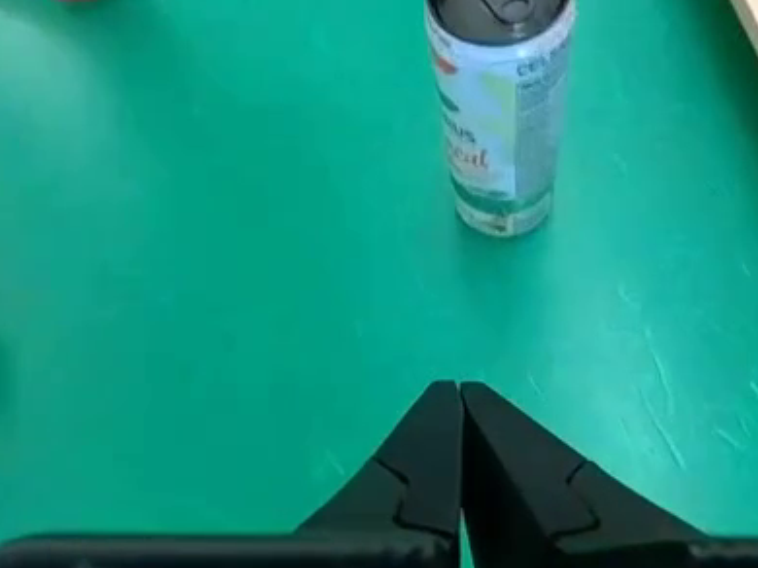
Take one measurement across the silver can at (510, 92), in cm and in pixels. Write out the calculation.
Actual size ≈ 5.2 cm
Edges: (438, 92), (564, 92)
Size in the image = 564 - 438 = 126 px
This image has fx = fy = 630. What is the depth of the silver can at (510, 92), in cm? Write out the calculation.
Distance from the camera = focal length × actual size / size in the image = 630 × 5.2 / 126 = 26.0 cm
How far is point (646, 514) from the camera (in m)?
0.063
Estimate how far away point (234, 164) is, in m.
0.419
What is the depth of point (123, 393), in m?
0.372
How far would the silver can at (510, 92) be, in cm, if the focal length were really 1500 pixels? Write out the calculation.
Distance from the camera = focal length × actual size / size in the image = 1500 × 5.2 / 126 = 61.9 cm
